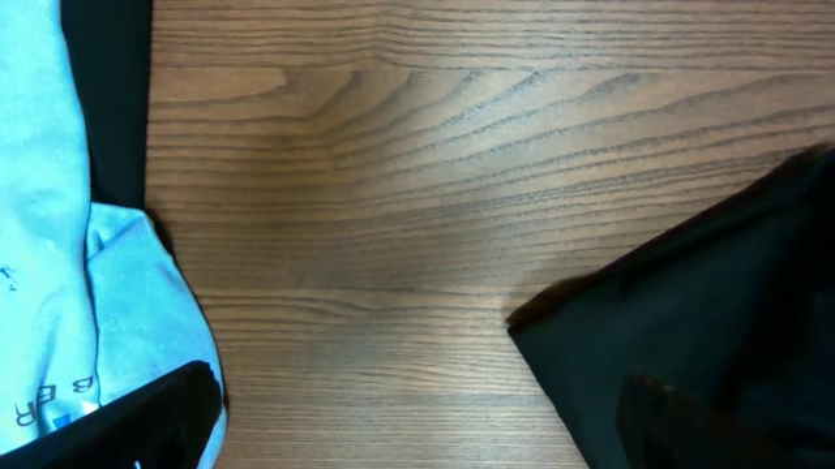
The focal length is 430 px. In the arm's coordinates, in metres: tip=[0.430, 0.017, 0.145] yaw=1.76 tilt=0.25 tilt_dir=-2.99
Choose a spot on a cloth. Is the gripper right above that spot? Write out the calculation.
Cloth: pixel (102, 323)
Where the gripper would land: (415, 239)
Error right in the picture: about -0.173 m
Error up in the picture: about -0.045 m
Picture right, in the arm's axes = (cos(yaw), sin(yaw)) = (cos(1.76), sin(1.76)) = (-0.188, 0.982)
Picture up, in the arm's axes = (-sin(yaw), cos(yaw)) = (-0.982, -0.188)
Move = error right * picture right + error up * picture up = -0.173 * (-0.188, 0.982) + (-0.045) * (-0.982, -0.188) = (0.077, -0.161) m
Goal = tip + move = (0.430, 0.017) + (0.077, -0.161) = (0.507, -0.144) m
Distance to move = sqrt(0.077^2 + (-0.161)^2) = 0.178 m
Lined up (within 0.02 m)? 0.178 >= 0.02, so no
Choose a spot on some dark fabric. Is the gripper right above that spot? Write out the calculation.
Dark fabric: pixel (106, 25)
Where the gripper would land: (415, 239)
Error right in the picture: about -0.149 m
Error up in the picture: about 0.109 m
Picture right, in the arm's axes = (cos(yaw), sin(yaw)) = (cos(1.76), sin(1.76)) = (-0.188, 0.982)
Picture up, in the arm's axes = (-sin(yaw), cos(yaw)) = (-0.982, -0.188)
Move = error right * picture right + error up * picture up = -0.149 * (-0.188, 0.982) + 0.109 * (-0.982, -0.188) = (-0.079, -0.167) m
Goal = tip + move = (0.430, 0.017) + (-0.079, -0.167) = (0.351, -0.150) m
Distance to move = sqrt((-0.079)^2 + (-0.167)^2) = 0.185 m
Lined up (within 0.02 m)? 0.185 >= 0.02, so no
